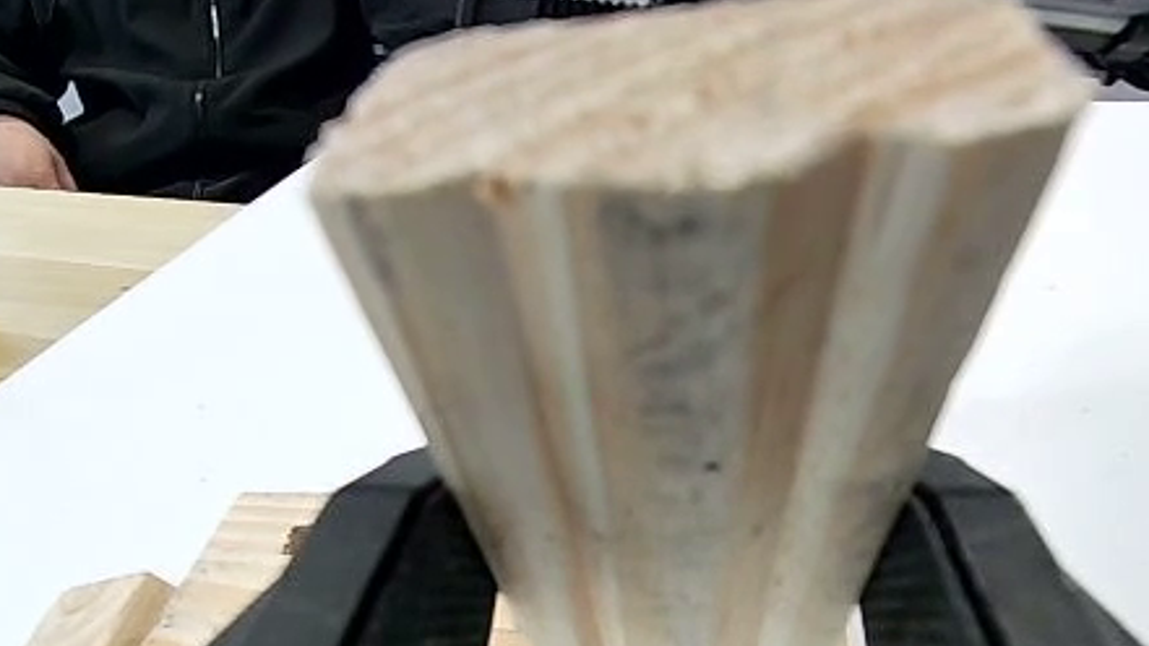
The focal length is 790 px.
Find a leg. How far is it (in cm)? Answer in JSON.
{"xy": [699, 397], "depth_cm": 6.0}
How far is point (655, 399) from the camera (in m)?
0.06
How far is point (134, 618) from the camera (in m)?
0.27
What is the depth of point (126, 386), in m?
0.41
